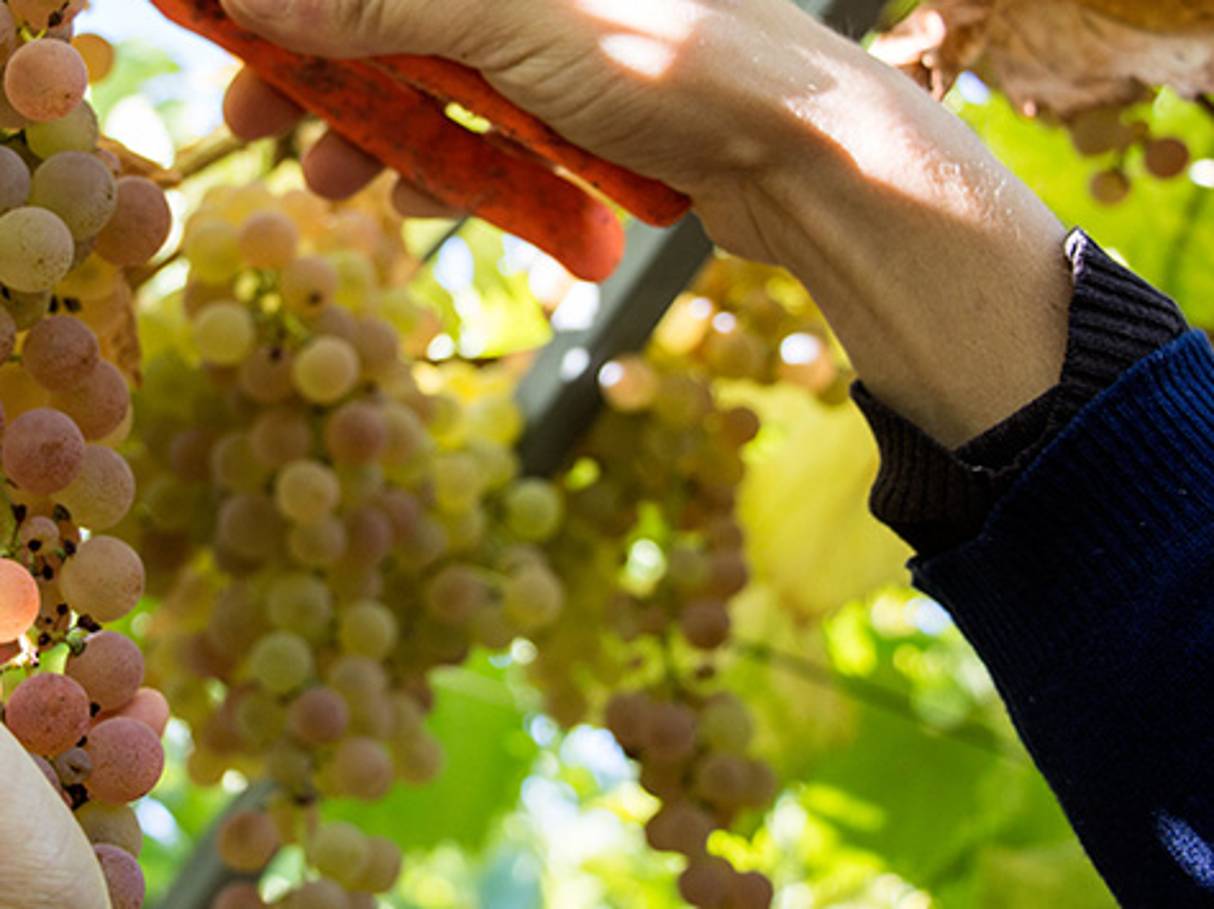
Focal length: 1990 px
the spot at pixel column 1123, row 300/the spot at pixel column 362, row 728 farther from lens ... the spot at pixel column 362, row 728
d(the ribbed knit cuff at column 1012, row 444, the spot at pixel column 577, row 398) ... 18.6 centimeters
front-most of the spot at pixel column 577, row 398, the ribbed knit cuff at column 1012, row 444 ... the ribbed knit cuff at column 1012, row 444
